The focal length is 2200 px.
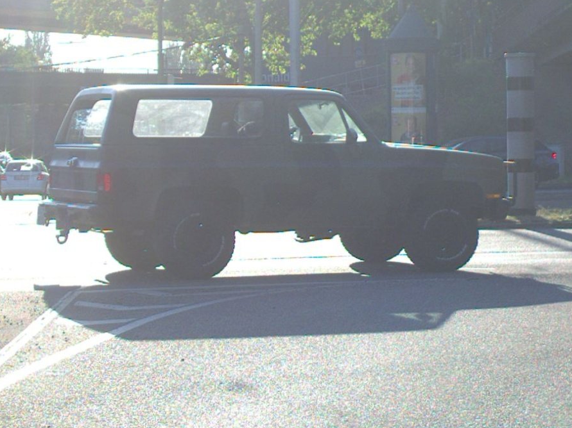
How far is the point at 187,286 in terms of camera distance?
68.5ft

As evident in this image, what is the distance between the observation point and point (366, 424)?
11430 mm

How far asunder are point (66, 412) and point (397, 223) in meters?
11.0

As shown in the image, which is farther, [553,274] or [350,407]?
[553,274]

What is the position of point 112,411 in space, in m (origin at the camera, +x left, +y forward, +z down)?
(0.93, 11.86, 1.06)

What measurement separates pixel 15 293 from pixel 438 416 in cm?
898

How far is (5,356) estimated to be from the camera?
14.8m

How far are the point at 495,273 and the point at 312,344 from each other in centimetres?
745

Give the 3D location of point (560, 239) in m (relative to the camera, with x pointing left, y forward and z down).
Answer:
(-3.54, 28.44, 0.34)

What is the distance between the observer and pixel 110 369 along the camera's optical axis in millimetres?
13918

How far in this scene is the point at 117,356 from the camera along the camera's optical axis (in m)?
14.8

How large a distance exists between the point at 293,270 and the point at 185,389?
10.3 m

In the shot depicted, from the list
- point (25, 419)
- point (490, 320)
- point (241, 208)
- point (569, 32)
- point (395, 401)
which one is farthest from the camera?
point (569, 32)

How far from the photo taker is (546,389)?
13.0m

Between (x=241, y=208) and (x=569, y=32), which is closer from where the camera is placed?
(x=241, y=208)

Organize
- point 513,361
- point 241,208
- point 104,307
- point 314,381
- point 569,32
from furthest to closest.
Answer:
point 569,32 → point 241,208 → point 104,307 → point 513,361 → point 314,381

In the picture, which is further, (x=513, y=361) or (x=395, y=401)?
(x=513, y=361)

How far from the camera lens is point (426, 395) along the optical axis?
41.8 ft

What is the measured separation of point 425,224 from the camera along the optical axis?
22724 mm

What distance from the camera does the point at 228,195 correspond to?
71.7ft

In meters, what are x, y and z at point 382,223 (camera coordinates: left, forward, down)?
(-1.00, 22.60, 0.10)

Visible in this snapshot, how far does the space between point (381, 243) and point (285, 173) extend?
8.34 ft

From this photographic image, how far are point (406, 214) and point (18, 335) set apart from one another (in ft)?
23.1
